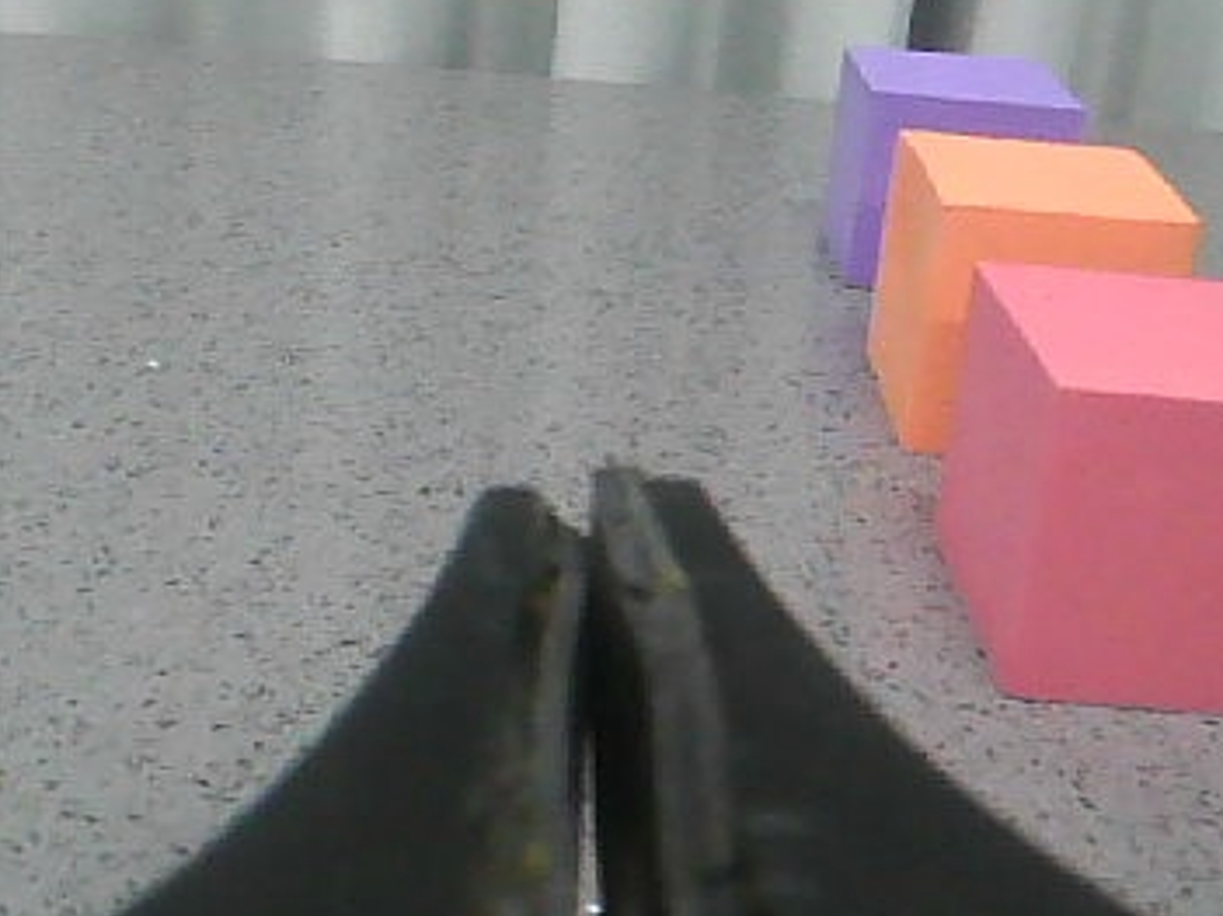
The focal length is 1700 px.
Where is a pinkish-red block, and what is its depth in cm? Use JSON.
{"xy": [1172, 468], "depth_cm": 28.9}
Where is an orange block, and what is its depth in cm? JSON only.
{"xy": [977, 200], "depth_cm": 38.2}
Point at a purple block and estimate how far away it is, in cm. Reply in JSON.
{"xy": [900, 92], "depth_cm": 48.3}
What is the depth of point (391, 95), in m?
0.659
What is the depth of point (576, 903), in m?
0.090
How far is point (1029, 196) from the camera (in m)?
0.385
